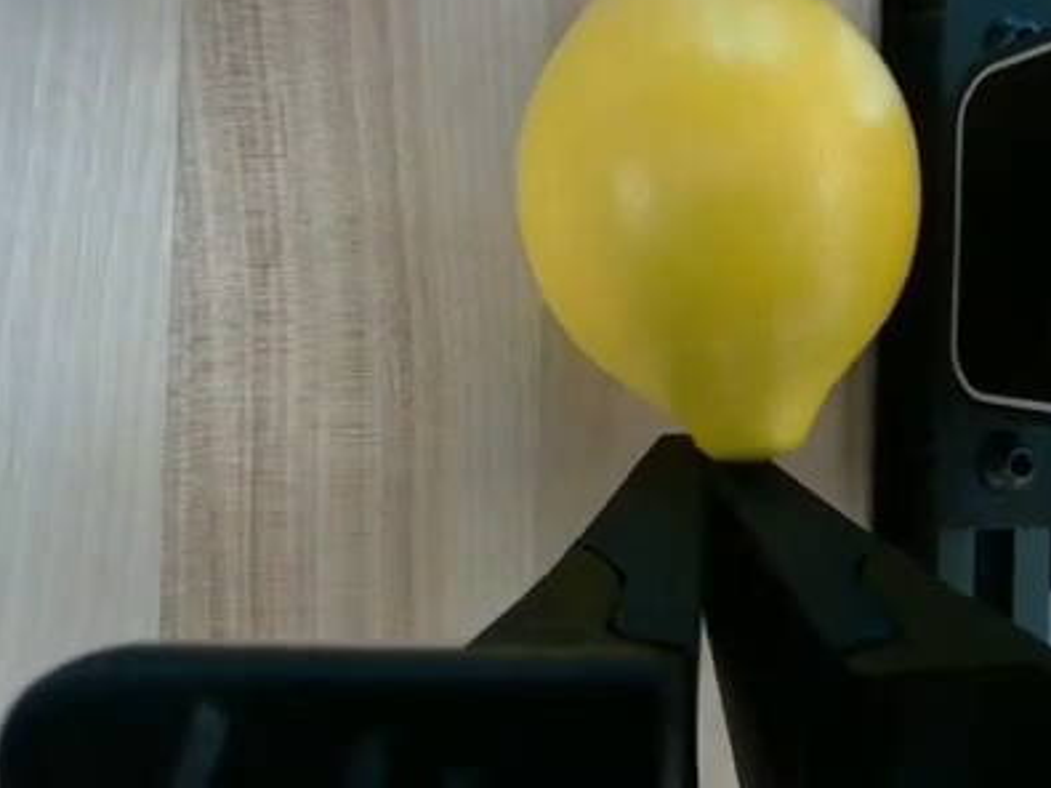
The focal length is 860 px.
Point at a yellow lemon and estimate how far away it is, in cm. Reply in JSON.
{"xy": [719, 145], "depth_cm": 8.8}
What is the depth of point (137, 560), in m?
0.106
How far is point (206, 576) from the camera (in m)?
0.108
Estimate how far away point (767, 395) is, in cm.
9.4
